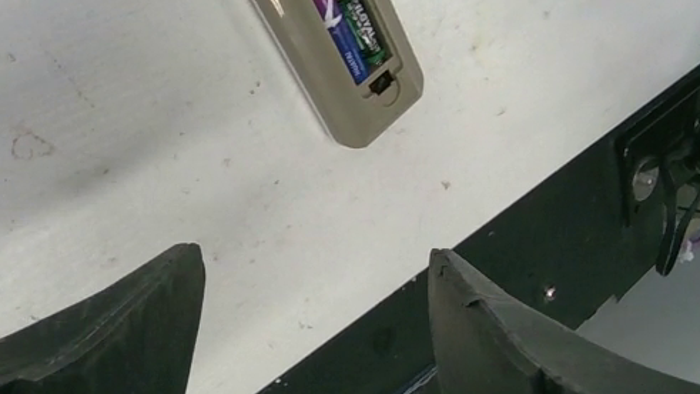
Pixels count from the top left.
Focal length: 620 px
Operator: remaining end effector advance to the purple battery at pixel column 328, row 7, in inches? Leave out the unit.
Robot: 4.5
